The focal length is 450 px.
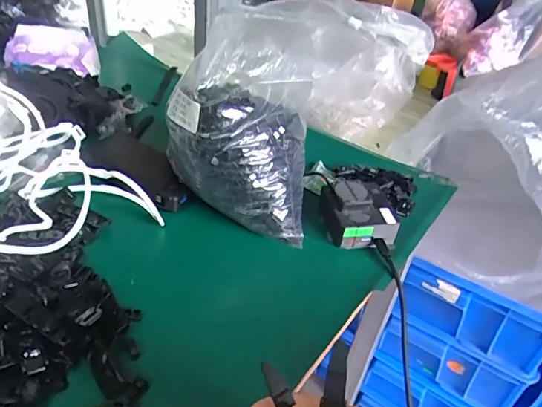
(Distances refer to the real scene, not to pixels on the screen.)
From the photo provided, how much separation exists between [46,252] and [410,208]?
419 millimetres

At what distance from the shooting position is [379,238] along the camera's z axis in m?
0.500

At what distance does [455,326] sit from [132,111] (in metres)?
0.664

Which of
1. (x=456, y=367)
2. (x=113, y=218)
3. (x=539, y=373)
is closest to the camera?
(x=113, y=218)

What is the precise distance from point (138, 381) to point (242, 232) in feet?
0.667

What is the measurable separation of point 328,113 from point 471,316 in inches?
17.73

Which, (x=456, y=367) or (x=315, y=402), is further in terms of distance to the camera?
(x=456, y=367)

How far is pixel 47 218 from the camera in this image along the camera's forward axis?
475 mm

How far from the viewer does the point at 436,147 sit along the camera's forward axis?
2.889ft

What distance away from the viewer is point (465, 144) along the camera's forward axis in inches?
34.14

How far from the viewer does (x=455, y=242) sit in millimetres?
999

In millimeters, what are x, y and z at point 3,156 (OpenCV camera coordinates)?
(-333, -59, 558)

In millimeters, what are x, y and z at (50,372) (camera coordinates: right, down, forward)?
(-165, 127, 337)

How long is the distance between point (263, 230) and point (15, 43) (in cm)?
58.2

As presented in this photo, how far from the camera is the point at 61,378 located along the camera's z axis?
341 millimetres

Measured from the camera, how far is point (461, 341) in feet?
2.651

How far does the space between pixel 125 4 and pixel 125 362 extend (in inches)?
51.38

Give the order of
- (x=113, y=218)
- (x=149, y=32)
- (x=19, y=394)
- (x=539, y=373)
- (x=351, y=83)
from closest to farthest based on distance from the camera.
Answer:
(x=19, y=394) → (x=113, y=218) → (x=539, y=373) → (x=351, y=83) → (x=149, y=32)

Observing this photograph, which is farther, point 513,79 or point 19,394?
point 513,79

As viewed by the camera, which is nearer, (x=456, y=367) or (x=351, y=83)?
(x=456, y=367)

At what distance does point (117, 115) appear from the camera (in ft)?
2.258

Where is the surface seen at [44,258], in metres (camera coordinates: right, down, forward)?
(-0.214, 0.051, 0.422)

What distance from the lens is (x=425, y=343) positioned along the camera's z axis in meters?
0.847
